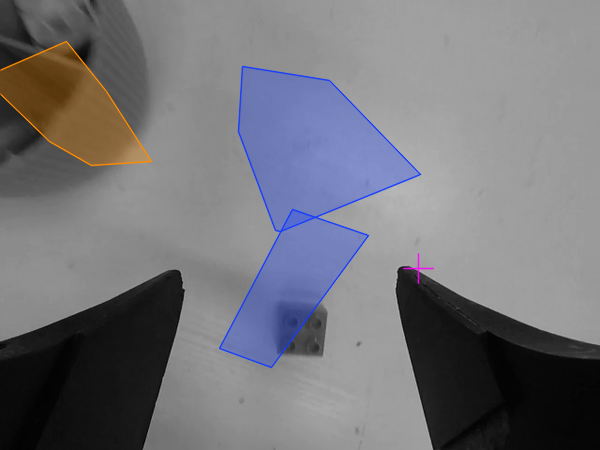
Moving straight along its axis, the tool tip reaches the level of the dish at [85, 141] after 2.4 in.
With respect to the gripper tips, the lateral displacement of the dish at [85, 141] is 3.8 in to the left.
